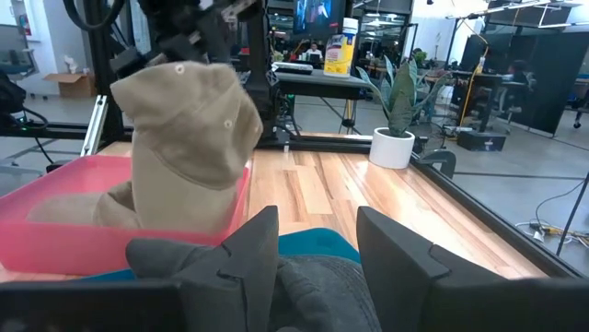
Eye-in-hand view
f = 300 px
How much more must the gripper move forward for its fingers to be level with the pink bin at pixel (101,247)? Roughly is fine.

about 15cm

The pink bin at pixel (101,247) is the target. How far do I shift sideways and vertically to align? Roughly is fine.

left 20cm, down 12cm

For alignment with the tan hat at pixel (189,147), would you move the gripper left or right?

left

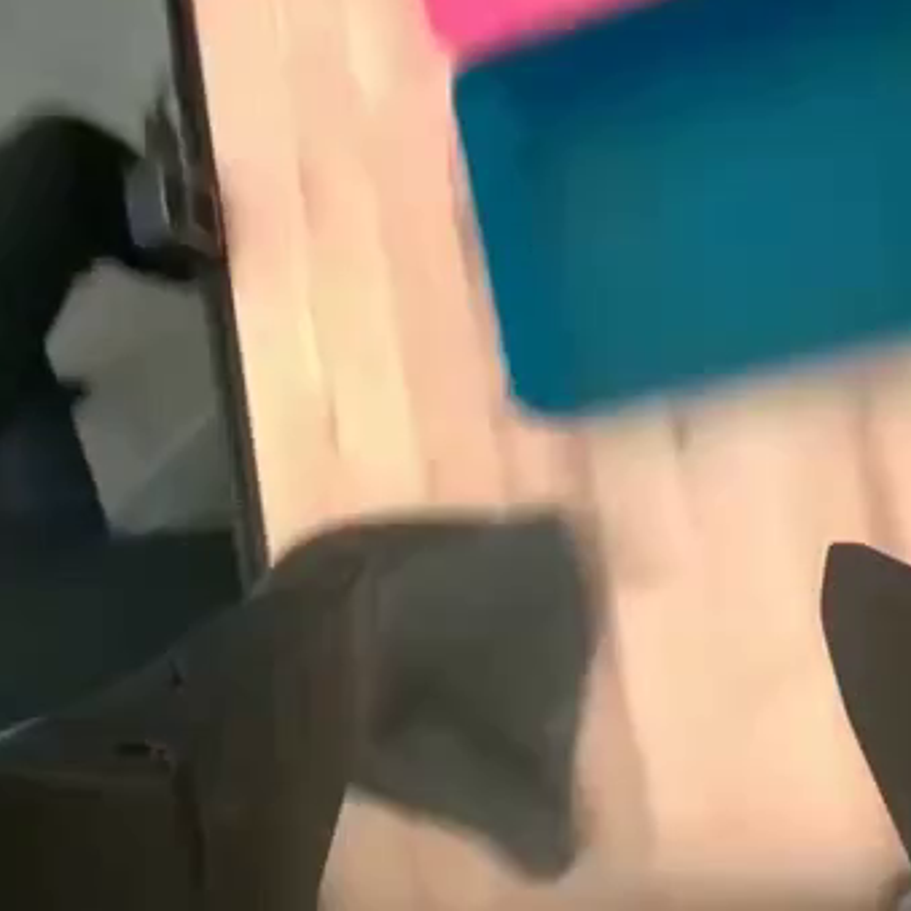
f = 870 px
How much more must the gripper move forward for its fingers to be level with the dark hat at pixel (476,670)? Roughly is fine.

about 28cm

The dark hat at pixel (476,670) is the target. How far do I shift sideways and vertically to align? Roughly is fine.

left 4cm, down 22cm

